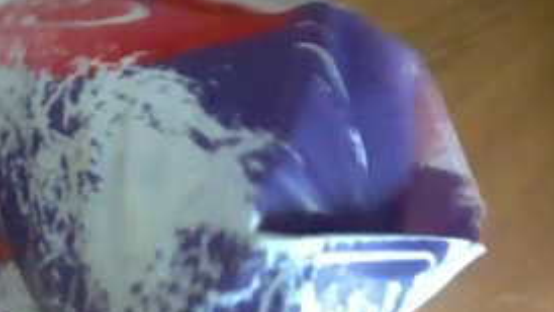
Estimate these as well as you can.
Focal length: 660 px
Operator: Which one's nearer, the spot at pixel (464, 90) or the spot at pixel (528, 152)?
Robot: the spot at pixel (464, 90)
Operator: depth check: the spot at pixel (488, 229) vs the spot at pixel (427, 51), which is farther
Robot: the spot at pixel (488, 229)
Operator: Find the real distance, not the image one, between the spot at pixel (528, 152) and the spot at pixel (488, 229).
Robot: about 7.1 cm
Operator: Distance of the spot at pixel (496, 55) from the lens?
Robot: about 38.8 cm
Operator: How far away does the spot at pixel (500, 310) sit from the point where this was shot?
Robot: about 39.7 cm
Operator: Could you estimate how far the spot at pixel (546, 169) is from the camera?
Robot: about 44.4 cm
